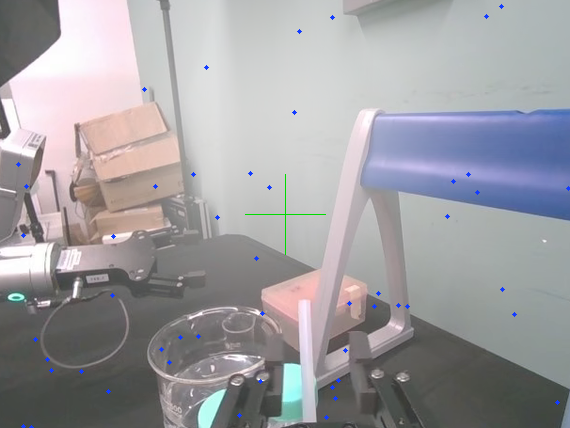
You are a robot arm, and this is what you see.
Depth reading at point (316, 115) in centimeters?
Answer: 100.1
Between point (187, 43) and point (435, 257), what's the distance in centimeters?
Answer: 143.3
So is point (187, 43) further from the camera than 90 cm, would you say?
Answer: yes
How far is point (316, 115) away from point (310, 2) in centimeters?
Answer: 27.9
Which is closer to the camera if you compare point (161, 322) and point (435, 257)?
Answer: point (161, 322)
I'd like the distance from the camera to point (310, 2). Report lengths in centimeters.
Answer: 94.1
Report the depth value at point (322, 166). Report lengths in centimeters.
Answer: 102.0
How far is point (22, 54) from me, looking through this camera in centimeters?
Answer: 105.8
